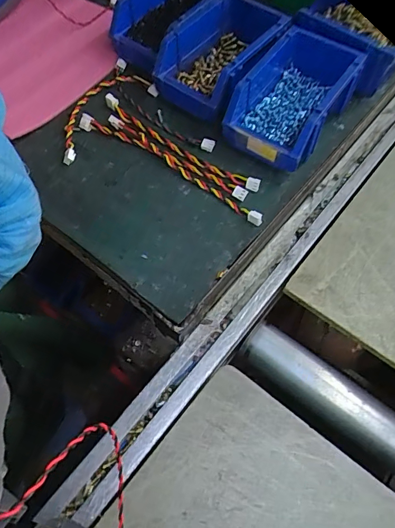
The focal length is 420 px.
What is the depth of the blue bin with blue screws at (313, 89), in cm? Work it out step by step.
Edges: (332, 41), (249, 154)
Actual size ≈ 17.5 cm
Size in the image = √((332 - 249)² + (154 - 41)²) = 140 px
Distance from the camera = focal length × actual size / size in the image = 420 × 17.5 / 140 = 52.5 cm
